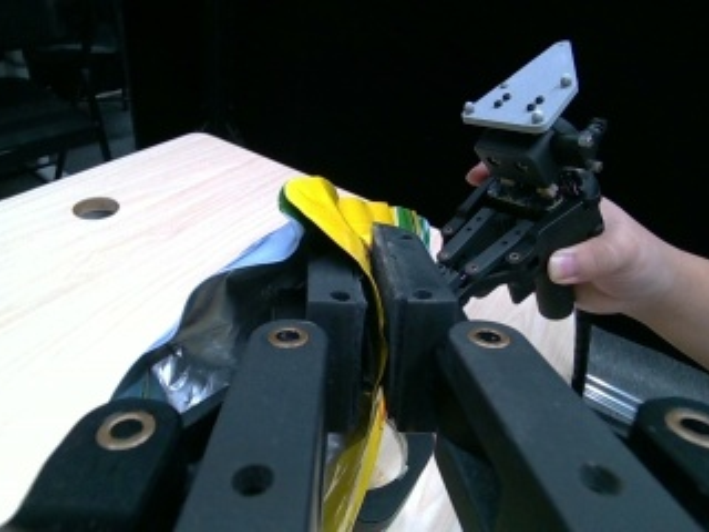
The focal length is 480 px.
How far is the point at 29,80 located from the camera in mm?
1292

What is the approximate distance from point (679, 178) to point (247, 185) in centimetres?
87.7

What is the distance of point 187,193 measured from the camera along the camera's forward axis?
587mm

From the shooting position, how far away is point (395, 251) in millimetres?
103

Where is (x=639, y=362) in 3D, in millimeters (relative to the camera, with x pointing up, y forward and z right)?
(-279, 1426, 819)

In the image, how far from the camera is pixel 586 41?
3.171 ft

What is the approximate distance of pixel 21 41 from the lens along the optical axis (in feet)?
3.368

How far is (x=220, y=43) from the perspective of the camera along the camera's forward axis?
4.624 feet

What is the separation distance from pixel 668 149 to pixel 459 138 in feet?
1.389

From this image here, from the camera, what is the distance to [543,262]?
26.8cm

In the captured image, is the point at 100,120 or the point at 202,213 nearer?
the point at 202,213

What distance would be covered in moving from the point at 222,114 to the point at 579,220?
1448mm

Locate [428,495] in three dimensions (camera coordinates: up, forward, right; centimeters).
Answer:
(-15.6, 32.8, 5.0)

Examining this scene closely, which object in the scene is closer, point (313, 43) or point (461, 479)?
point (461, 479)

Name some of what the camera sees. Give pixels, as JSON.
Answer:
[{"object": "snack bag", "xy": [346, 222]}]

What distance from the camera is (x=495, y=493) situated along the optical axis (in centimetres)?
6.6

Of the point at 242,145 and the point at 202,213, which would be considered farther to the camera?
the point at 242,145

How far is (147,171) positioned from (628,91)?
908 mm
